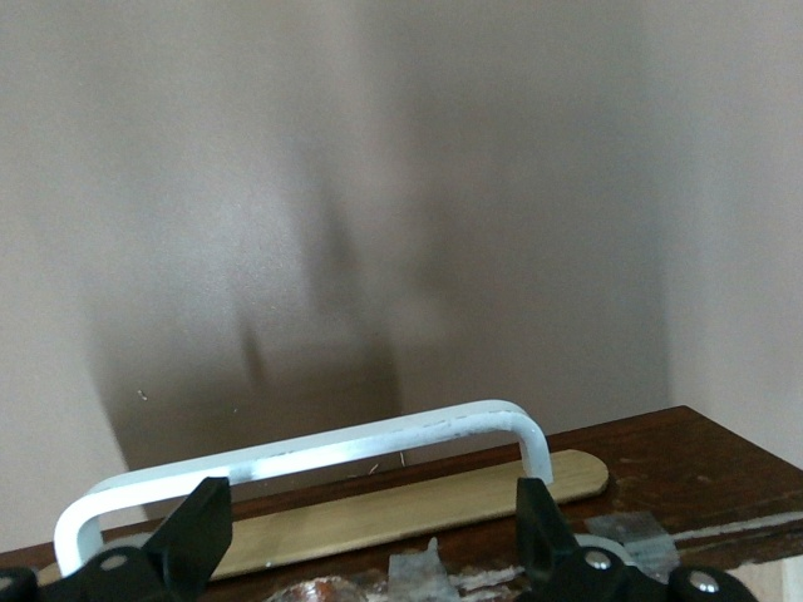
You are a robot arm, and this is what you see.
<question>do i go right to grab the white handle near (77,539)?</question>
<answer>No.</answer>
